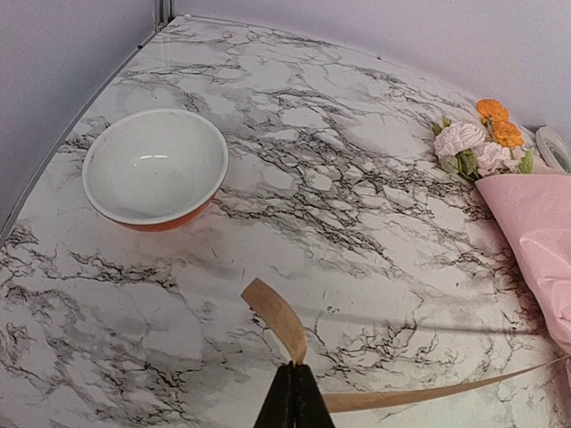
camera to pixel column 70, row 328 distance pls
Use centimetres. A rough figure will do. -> About 18 cm
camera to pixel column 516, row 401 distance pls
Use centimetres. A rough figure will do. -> About 22 cm
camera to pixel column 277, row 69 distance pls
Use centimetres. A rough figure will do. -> About 40 cm
